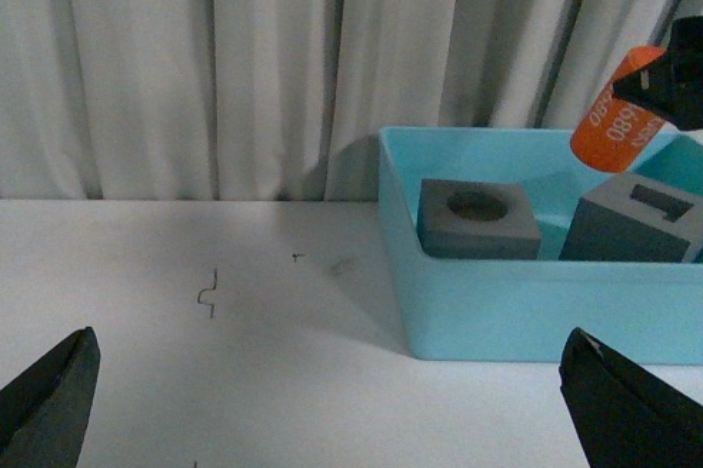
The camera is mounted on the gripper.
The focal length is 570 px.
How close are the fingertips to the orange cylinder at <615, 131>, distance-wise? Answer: 400 mm
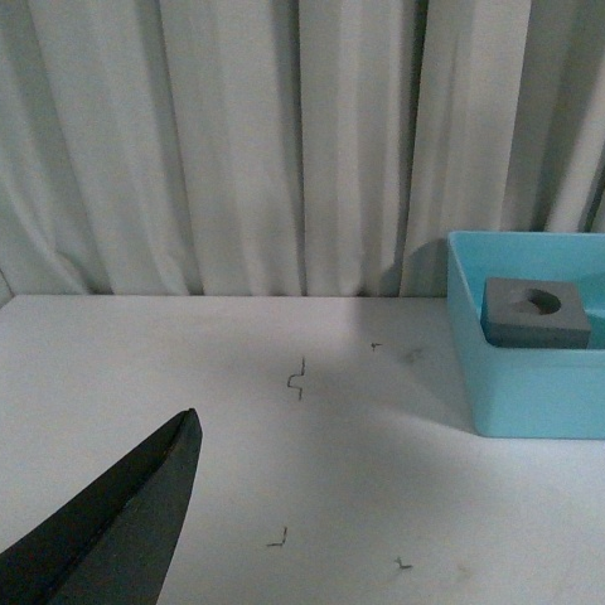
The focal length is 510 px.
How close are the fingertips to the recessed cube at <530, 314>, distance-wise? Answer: 399 mm
